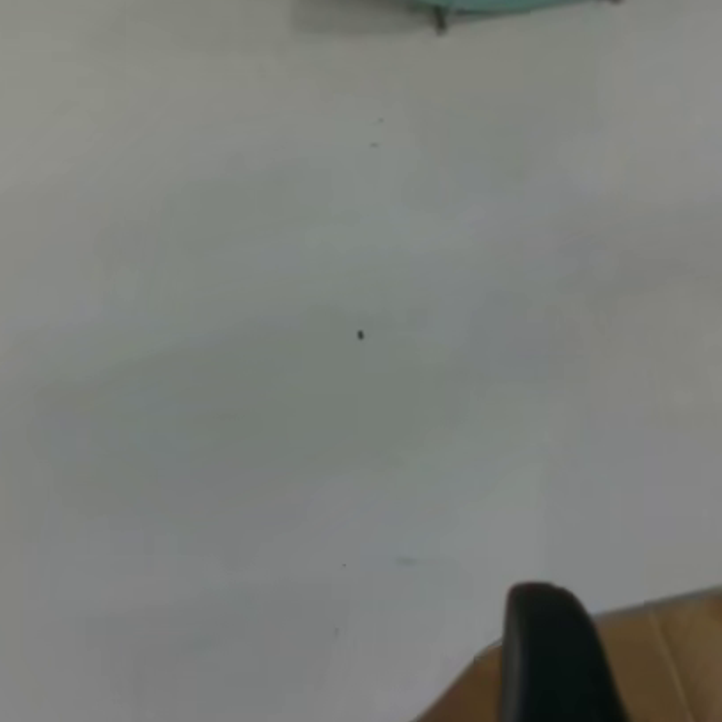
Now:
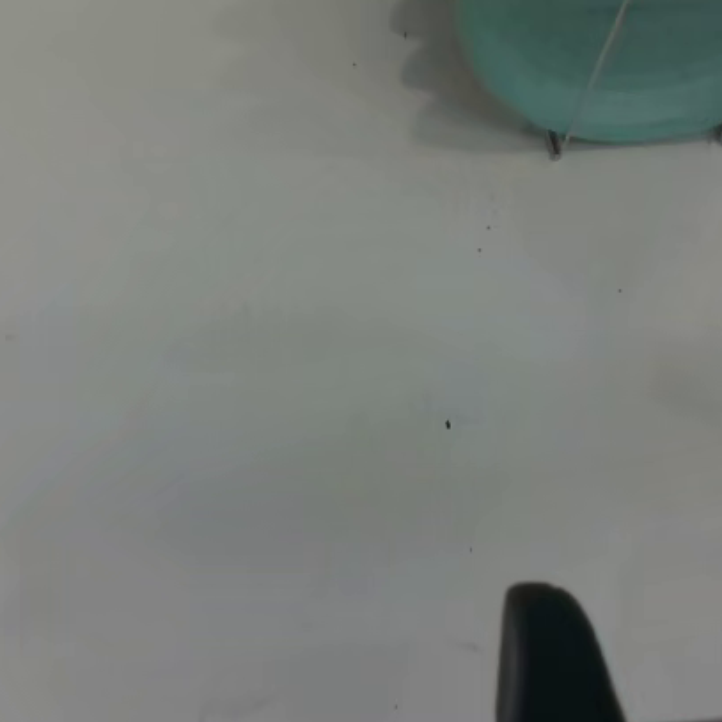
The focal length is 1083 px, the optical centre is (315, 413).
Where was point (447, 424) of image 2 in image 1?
[359, 333]
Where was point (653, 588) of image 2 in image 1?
[581, 476]
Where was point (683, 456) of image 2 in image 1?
[599, 339]
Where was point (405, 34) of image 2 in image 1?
out of view
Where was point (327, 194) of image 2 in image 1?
[208, 96]
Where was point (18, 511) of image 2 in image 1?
out of view
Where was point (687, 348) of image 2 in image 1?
[594, 226]
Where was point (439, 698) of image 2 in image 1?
[381, 614]
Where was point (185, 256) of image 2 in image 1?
[64, 180]
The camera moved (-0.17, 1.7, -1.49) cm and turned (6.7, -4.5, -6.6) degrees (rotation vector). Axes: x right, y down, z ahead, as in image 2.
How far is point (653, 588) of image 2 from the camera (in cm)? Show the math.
Match in image 1: (581, 476)
Lens distortion: small
Without the rotation = (581, 476) rotated by (-6.7, 4.5, 6.6) degrees = (661, 644)
Parallax in y = 644 - 588 = 56 px
Pixels from centre = 644 - 413 = 231 px
Depth = (focal length · move down - pixels from centre · move ahead) / parallax = (1083 · 1.7 - 231 · (-1.49)) / 56 = (1841.1 - (-344.19)) / 56 = 2185.29 / 56 = 39.0 cm
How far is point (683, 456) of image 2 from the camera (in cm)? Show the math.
Match in image 1: (599, 339)
Lens distortion: small
Without the rotation = (599, 339) rotated by (-6.7, 4.5, 6.6) degrees = (692, 504)
Parallax in y = 504 - 456 = 48 px
Pixels from centre = 504 - 413 = 91 px
Depth = (focal length · move down - pixels from centre · move ahead) / parallax = (1083 · 1.7 - 91 · (-1.49)) / 48 = (1841.1 - (-135.59)) / 48 = 1976.69 / 48 = 41.2 cm
